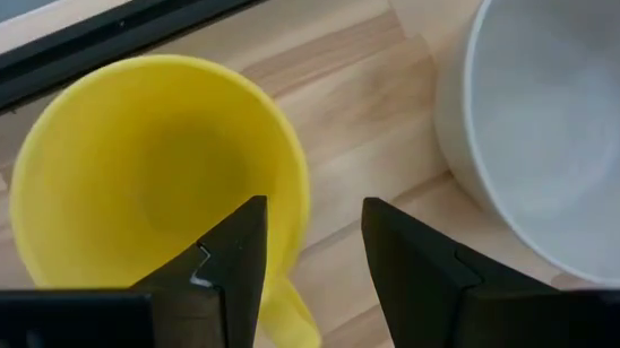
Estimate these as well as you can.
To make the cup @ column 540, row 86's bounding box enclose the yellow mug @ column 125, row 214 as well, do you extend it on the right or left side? Left
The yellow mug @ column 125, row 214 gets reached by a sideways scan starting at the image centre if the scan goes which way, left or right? Left
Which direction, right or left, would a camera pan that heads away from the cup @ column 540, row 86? Left
